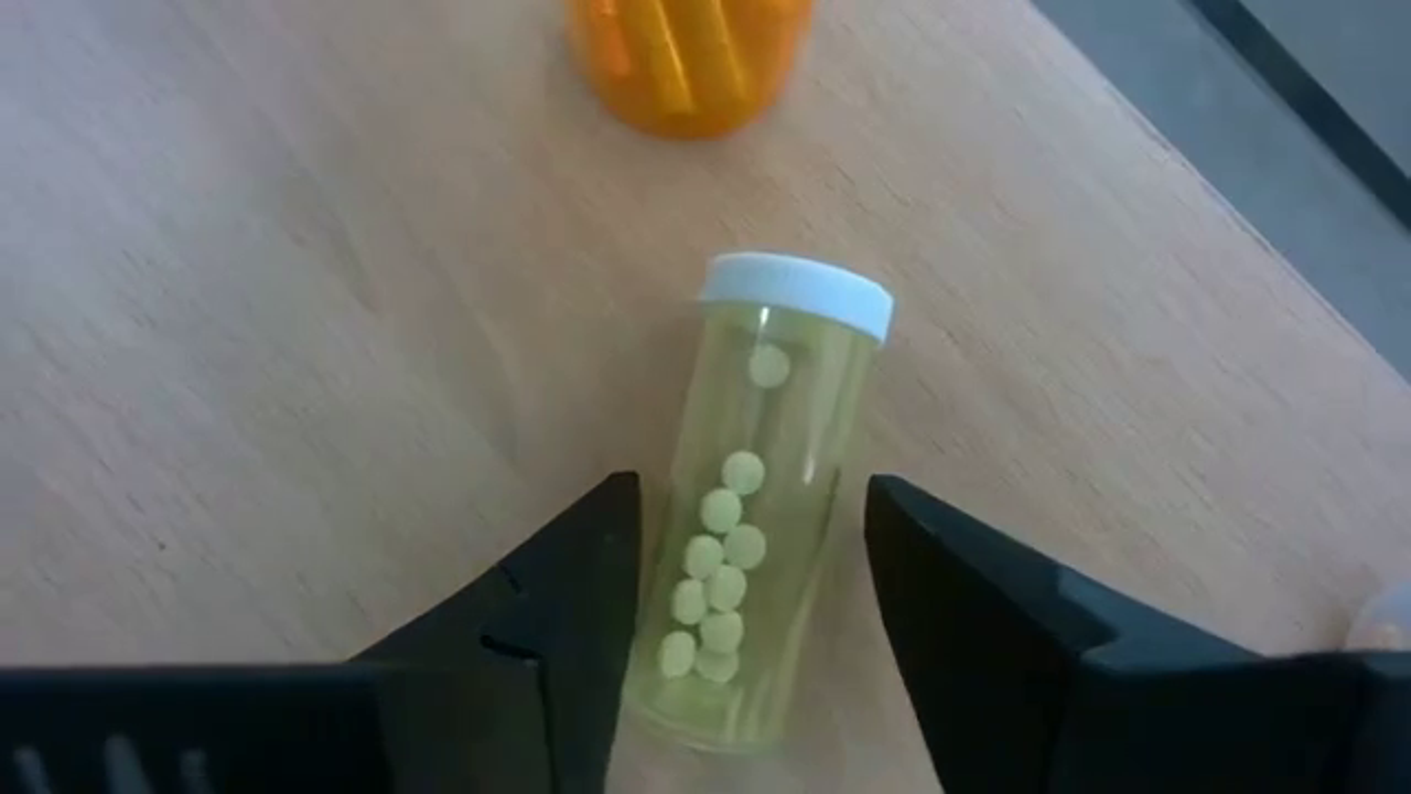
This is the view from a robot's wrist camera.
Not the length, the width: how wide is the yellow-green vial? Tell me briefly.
Looks like 21 mm.

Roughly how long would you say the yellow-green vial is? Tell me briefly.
Somewhere around 63 mm.

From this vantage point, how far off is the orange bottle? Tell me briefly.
Somewhere near 91 mm.

